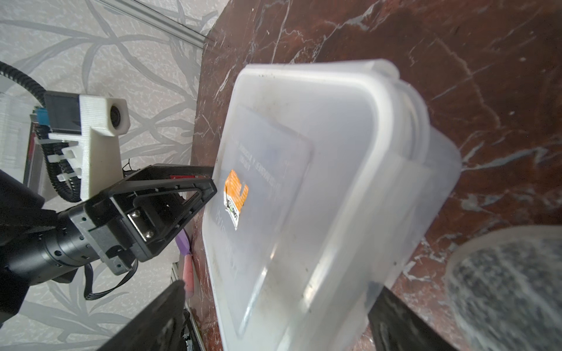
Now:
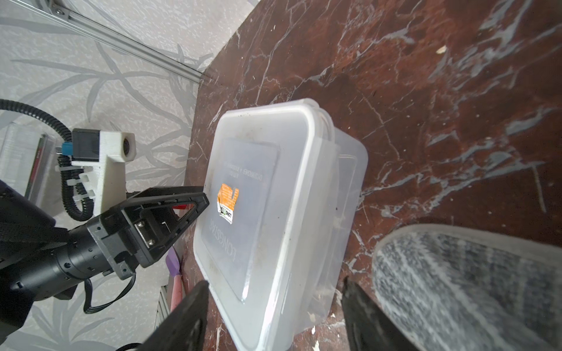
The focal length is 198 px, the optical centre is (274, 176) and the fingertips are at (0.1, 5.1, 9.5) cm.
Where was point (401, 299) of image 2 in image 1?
[504, 334]
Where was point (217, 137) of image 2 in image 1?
[232, 104]
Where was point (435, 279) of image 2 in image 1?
out of view
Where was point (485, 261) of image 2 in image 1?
out of view
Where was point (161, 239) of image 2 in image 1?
[160, 231]
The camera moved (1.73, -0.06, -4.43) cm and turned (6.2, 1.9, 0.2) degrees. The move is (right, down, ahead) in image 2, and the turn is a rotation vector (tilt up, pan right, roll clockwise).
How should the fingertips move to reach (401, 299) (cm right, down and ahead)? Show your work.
In image 1: (504, 334)
Lens distortion: small
With the camera's turn undone = (504, 334) rotated by (-6.2, -1.9, -0.2) degrees = (511, 364)
Parallax in x = 511 - 401 = 110 px
Pixels from centre = 511 - 274 = 237 px
Depth = (focal length × move right - pixels from centre × move ahead) / parallax = (198 × 1.73 - 237 × (-4.43)) / 110 = (342.54 - (-1049.91)) / 110 = 1392.45 / 110 = 12.7 cm
Right of the camera ≈ 8.2 cm
Down from the camera ≈ 7.5 cm
From the fingertips = (right, down, depth) - fingertips = (8.2, 7.5, 12.7) - (0.1, 5.1, 9.5) = (8.1, 2.4, 3.2) cm
Between the fingers? no
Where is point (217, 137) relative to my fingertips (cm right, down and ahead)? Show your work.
In image 1: (232, 104)
Lens distortion: small, but non-square pixels can throw off triangulation
Depth ≈ 24.5 cm
Right of the camera ≈ -7.1 cm
Down from the camera ≈ -4.5 cm
From the fingertips = (right, down, depth) - fingertips = (-7.1, -4.5, 24.5) - (0.1, 5.1, 9.5) = (-7.2, -9.6, 15.0) cm
Between the fingers? no
